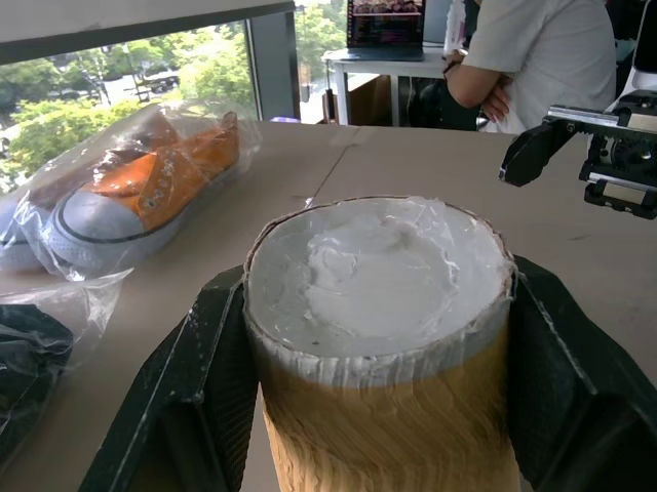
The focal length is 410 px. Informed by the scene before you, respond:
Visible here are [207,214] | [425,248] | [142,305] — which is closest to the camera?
[425,248]

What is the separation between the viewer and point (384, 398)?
6.3 centimetres

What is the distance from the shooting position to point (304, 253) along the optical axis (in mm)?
91

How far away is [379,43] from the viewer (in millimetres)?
1053

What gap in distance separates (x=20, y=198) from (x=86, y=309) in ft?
0.51

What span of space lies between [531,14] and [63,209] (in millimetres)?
870

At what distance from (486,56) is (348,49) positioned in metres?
0.39

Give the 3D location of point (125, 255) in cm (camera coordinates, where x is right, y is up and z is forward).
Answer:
(-17.2, -0.7, 34.3)

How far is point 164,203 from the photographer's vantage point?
0.39m

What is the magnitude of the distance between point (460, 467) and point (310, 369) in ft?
0.11

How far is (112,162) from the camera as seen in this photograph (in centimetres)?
40.5

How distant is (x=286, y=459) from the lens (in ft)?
0.27

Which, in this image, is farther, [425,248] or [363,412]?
[425,248]

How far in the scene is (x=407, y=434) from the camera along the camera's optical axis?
6.7 cm

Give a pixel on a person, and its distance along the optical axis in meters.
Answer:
[544,51], 0.816 meters

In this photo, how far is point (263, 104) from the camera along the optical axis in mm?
1088

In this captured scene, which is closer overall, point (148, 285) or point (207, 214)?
point (148, 285)

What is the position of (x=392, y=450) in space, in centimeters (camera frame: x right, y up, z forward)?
(1.1, -3.4, 6.8)
